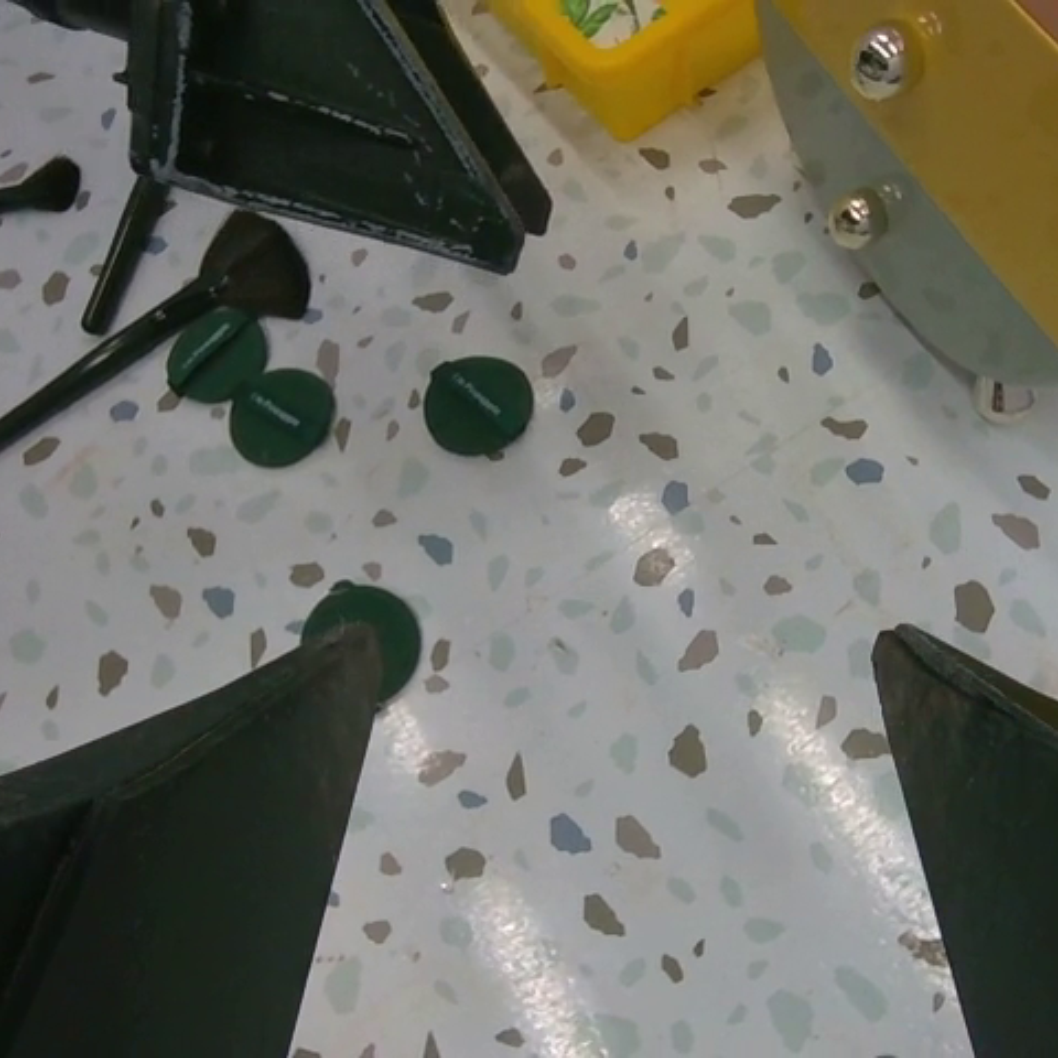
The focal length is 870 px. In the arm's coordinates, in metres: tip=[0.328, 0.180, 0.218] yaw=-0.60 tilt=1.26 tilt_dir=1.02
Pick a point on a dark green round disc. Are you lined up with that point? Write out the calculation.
Dark green round disc: at (477, 408)
Going straight down, the gripper lands at: (694, 779)
Gap right in the picture ≈ -0.095 m
Gap up in the picture ≈ 0.163 m
Picture right, in the arm's axes = (cos(yaw), sin(yaw)) = (cos(-0.60), sin(-0.60)) = (0.825, -0.565)
Picture up, in the arm's axes = (-sin(yaw), cos(yaw)) = (0.565, 0.825)
Move = gap right × picture right + gap up × picture up = -0.095 × (0.825, -0.565) + 0.163 × (0.565, 0.825) = (0.014, 0.188) m
Target = tip + move = (0.328, 0.180) + (0.014, 0.188) = (0.342, 0.368) m
Length of the move = √(0.014² + 0.188²) = 0.189 m
Lined up (within 0.02 m)? 0.189 ≥ 0.02, so no
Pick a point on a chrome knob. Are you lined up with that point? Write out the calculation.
Chrome knob: at (860, 214)
Going straight down, the gripper lands at: (694, 779)
Gap right in the picture ≈ 0.074 m
Gap up in the picture ≈ 0.204 m
Picture right, in the arm's axes = (cos(yaw), sin(yaw)) = (cos(-0.60), sin(-0.60)) = (0.825, -0.565)
Picture up, in the arm's axes = (-sin(yaw), cos(yaw)) = (0.565, 0.825)
Move = gap right × picture right + gap up × picture up = 0.074 × (0.825, -0.565) + 0.204 × (0.565, 0.825) = (0.176, 0.126) m
Target = tip + move = (0.328, 0.180) + (0.176, 0.126) = (0.504, 0.306) m
Length of the move = √(0.176² + 0.126²) = 0.216 m
Lined up (within 0.02 m)? 0.216 ≥ 0.02, so no
